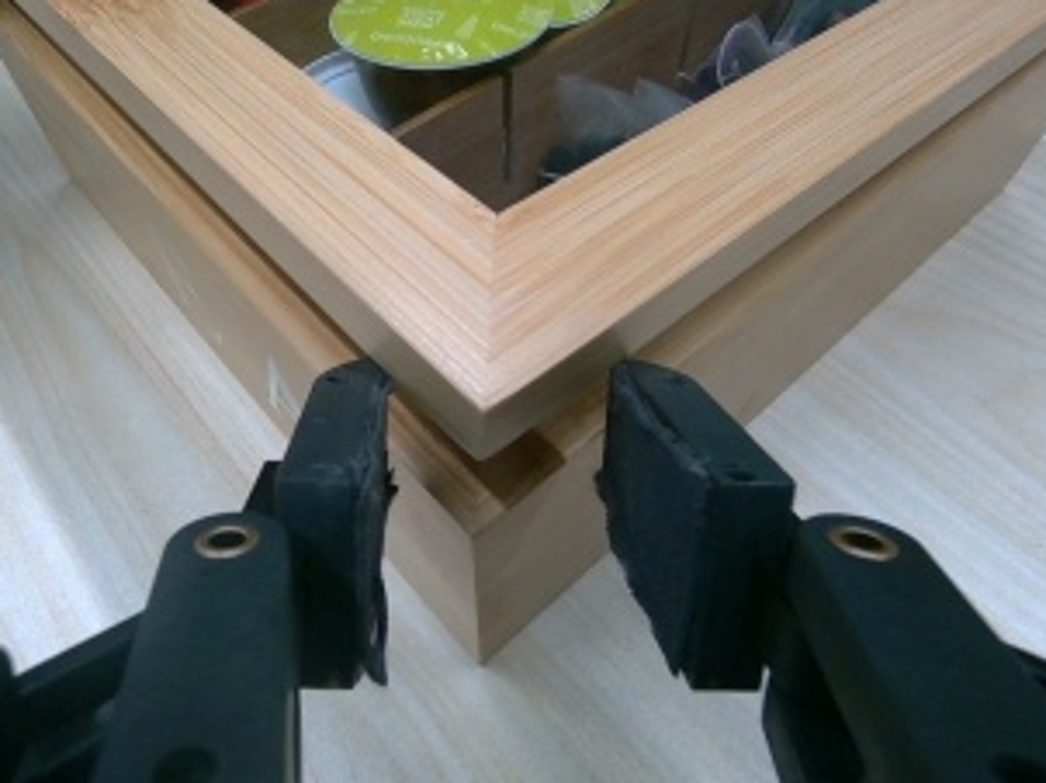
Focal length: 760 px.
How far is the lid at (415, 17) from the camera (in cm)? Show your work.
Real span ≈ 5.2 cm
Opposite edges: (330, 17), (548, 17)
Apparent span = 548 - 330 = 218 px
Distance = focal length * real span / apparent span = 760 * 5.2 / 218 = 18.1 cm
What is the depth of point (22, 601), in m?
0.185
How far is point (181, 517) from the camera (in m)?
0.195
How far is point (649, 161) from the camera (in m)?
0.105
